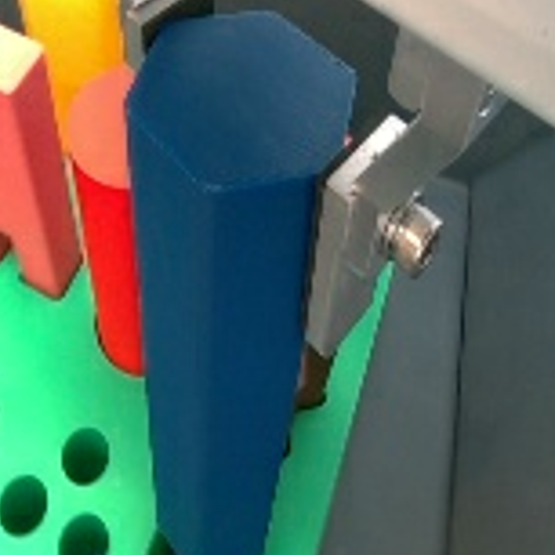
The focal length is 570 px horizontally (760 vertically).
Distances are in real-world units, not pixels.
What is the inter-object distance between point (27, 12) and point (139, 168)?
7.86 inches

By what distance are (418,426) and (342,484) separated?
5.7cm

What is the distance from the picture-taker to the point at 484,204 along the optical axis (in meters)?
0.41

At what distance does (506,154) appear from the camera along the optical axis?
1.369 ft

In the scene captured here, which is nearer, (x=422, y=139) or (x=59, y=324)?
(x=422, y=139)

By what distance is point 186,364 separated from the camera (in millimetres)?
147

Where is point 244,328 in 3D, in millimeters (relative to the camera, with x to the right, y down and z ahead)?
(-8, 9, 138)

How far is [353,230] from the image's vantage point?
114mm

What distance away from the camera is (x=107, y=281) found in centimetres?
23.2

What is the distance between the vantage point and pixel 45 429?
0.835 feet

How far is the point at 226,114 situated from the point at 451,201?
1.086 feet

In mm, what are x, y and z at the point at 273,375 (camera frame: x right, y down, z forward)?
(-1, 20, 153)

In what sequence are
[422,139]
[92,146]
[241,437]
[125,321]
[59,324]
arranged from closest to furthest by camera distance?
1. [422,139]
2. [241,437]
3. [92,146]
4. [125,321]
5. [59,324]

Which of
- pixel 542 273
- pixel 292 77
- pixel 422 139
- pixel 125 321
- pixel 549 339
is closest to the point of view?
pixel 422 139

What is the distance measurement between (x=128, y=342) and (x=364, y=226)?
0.558 ft

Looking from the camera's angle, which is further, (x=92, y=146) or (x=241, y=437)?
(x=92, y=146)

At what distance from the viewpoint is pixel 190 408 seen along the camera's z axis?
156 mm

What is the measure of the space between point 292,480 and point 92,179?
13.7 centimetres

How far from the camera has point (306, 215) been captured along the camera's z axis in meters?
0.12

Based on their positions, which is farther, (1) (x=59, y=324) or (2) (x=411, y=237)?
(1) (x=59, y=324)

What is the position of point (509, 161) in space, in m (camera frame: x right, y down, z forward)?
(0.161, -0.060, 0.415)

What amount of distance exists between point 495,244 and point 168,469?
0.904 ft

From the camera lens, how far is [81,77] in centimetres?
29.3
